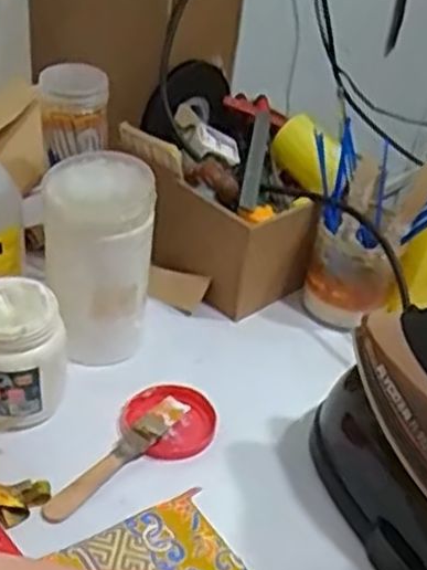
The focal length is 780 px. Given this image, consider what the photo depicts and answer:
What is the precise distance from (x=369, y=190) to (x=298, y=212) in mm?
70

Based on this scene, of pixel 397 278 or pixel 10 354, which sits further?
pixel 397 278

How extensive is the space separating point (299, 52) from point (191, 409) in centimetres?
55.6

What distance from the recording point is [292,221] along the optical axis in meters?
0.701

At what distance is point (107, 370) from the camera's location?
2.126ft

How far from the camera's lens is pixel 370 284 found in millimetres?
704

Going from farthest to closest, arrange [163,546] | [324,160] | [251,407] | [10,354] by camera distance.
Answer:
[324,160], [251,407], [10,354], [163,546]

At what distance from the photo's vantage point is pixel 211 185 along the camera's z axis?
0.706 metres

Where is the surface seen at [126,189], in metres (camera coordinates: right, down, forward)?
(-0.065, -0.069, 0.600)

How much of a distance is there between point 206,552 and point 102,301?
33.3cm

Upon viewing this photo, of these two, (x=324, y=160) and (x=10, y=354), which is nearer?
(x=10, y=354)

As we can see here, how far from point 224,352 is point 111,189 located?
0.584 feet

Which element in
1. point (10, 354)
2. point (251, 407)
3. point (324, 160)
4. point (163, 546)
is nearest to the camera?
point (163, 546)

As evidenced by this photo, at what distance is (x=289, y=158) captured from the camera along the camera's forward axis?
31.40 inches

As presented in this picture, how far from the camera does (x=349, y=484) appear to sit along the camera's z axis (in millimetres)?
569

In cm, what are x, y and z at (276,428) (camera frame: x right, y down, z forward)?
(4.9, 11.2, 61.0)

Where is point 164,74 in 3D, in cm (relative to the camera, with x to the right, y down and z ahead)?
(-4.5, -18.6, 74.9)

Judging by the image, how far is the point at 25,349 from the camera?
0.543 m

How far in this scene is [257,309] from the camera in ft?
2.418

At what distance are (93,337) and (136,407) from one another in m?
0.070

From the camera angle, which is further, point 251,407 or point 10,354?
point 251,407

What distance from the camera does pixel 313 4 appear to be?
3.218 ft

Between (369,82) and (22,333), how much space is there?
104.2cm
